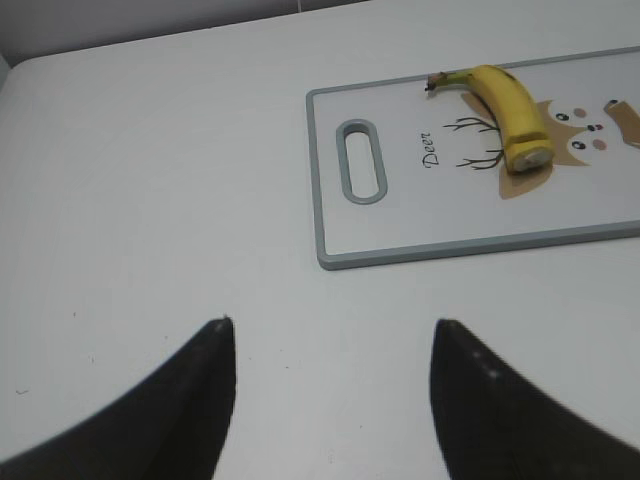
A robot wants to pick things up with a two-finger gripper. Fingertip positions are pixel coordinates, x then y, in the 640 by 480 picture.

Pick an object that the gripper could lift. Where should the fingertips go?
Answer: [[475, 132], [541, 108]]

